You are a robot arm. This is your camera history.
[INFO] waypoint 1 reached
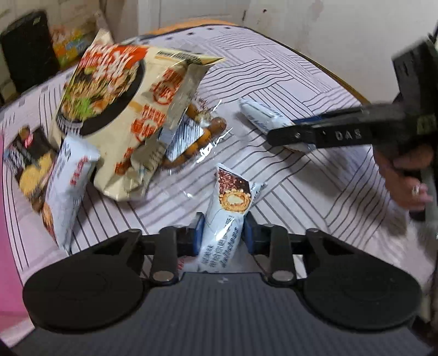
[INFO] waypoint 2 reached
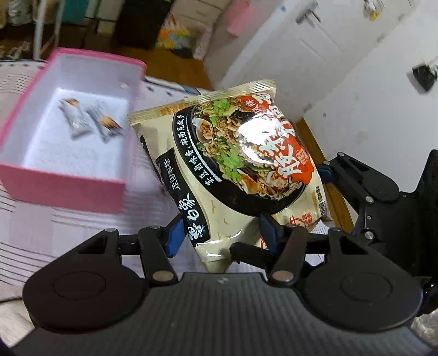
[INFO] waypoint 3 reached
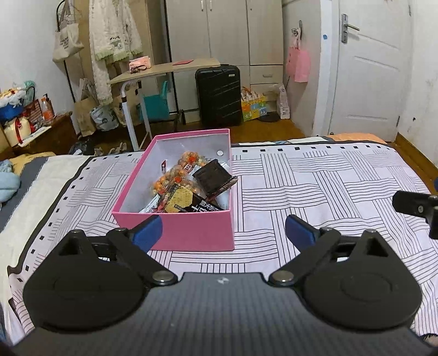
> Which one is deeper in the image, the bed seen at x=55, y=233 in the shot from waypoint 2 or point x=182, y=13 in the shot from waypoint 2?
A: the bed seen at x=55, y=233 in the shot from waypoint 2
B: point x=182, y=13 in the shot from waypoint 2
B: point x=182, y=13 in the shot from waypoint 2
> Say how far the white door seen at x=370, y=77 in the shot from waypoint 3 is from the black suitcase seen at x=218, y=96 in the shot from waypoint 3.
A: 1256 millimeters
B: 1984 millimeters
A: 1256 millimeters
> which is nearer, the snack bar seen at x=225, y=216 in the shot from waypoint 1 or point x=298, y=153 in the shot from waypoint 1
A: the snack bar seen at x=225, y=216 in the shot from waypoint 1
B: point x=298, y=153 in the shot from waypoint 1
A: the snack bar seen at x=225, y=216 in the shot from waypoint 1
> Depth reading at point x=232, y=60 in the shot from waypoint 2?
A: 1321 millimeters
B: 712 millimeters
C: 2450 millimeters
A: 1321 millimeters
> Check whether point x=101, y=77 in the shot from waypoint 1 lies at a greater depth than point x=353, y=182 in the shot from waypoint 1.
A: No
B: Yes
A: No
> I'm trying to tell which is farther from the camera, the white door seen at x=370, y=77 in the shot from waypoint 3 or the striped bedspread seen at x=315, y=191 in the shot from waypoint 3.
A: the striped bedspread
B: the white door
B: the white door
